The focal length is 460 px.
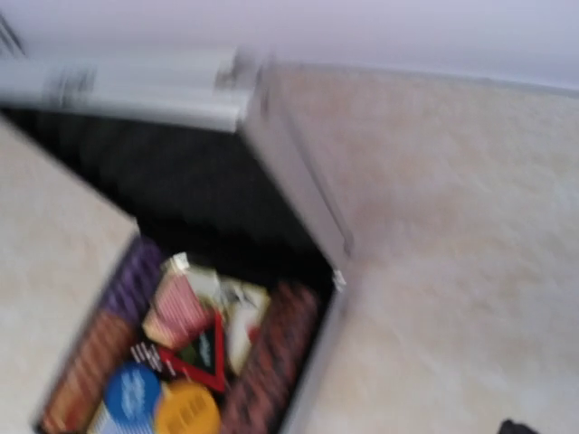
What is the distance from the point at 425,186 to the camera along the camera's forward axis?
417 millimetres

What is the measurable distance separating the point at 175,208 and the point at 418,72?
330mm

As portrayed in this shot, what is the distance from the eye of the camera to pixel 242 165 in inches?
8.24

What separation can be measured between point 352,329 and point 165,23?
0.480 metres

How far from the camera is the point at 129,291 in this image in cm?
37.1

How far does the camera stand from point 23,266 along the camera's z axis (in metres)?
0.478

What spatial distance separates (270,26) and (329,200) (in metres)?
0.354

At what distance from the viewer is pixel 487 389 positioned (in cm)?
30.6

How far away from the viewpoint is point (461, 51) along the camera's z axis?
480mm

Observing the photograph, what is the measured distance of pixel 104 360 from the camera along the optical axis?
34.4 centimetres

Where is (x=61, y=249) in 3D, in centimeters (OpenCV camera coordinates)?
(-24.6, 3.5, 47.8)

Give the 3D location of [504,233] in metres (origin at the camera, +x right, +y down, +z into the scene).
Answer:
(0.187, 0.014, 0.372)

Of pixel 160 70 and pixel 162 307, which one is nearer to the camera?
pixel 160 70

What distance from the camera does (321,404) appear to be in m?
0.329

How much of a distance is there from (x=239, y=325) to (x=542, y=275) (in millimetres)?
246

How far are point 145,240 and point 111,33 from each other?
1.330ft

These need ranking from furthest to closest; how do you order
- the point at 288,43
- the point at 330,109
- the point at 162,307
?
the point at 288,43 → the point at 330,109 → the point at 162,307

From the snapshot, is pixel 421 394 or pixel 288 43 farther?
pixel 288 43

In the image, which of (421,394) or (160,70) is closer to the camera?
(160,70)

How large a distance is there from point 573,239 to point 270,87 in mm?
311

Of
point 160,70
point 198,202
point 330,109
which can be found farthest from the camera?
point 330,109

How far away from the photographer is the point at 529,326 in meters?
0.323

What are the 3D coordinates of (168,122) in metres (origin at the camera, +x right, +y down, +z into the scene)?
(-0.049, -0.040, 0.190)
